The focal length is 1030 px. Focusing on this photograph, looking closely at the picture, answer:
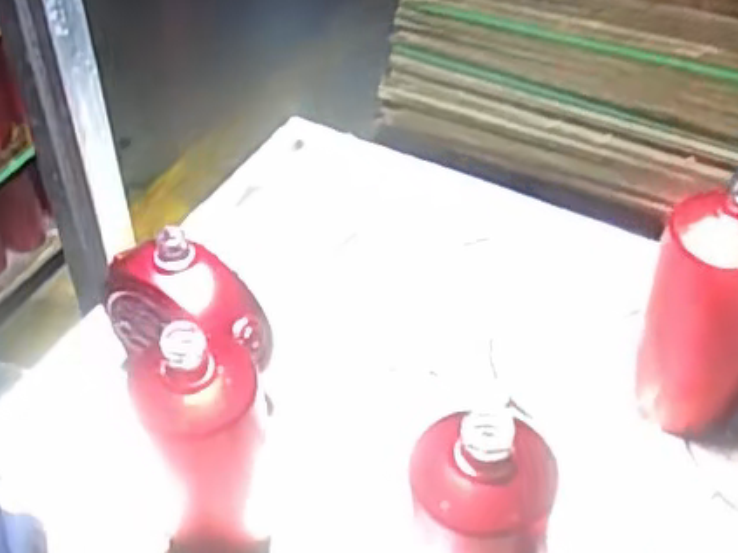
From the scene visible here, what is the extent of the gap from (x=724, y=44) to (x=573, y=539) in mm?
1072

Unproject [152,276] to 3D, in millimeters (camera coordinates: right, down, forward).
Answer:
(-153, 1, 708)

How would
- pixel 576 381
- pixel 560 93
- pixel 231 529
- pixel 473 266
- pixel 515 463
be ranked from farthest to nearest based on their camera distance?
pixel 560 93 > pixel 473 266 > pixel 576 381 > pixel 231 529 > pixel 515 463

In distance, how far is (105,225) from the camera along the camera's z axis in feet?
2.732

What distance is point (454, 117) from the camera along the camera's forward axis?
75.63 inches

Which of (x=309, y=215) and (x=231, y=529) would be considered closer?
(x=231, y=529)

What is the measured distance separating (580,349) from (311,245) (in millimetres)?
263

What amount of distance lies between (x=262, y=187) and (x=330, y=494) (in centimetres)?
34.0

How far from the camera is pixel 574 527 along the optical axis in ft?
2.418

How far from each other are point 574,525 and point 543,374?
0.127 m

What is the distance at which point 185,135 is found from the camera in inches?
84.99

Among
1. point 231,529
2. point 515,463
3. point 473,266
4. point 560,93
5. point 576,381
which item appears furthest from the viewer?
point 560,93

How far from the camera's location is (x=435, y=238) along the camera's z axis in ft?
3.065

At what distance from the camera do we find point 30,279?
5.769 feet

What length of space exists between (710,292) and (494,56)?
1.169 m

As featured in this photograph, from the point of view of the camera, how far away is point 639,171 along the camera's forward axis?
5.940 ft

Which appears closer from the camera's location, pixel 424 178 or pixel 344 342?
pixel 344 342

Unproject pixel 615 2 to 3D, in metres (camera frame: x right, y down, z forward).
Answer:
(0.360, -0.411, 1.637)

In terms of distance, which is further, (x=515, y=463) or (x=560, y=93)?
(x=560, y=93)

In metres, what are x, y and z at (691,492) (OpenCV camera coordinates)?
(0.219, 0.152, 0.754)

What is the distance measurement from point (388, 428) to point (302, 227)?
250 mm

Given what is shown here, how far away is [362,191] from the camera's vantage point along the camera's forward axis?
3.190ft

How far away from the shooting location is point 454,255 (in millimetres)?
923
